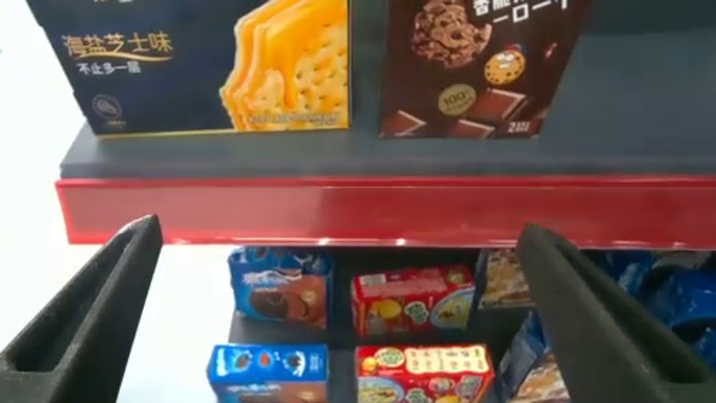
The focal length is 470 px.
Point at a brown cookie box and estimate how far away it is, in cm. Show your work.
Pixel: (480, 64)
Edges: (383, 69), (564, 69)
Apparent span = 564 - 383 = 181 px
Actual span ≈ 8.3 cm
Distance from the camera = focal length · actual span / apparent span = 470 · 8.3 / 181 = 21.6 cm
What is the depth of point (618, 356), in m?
0.087
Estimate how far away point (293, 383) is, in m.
0.526
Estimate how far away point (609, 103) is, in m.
0.271
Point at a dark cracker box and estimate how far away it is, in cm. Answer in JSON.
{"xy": [202, 64], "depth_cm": 24.1}
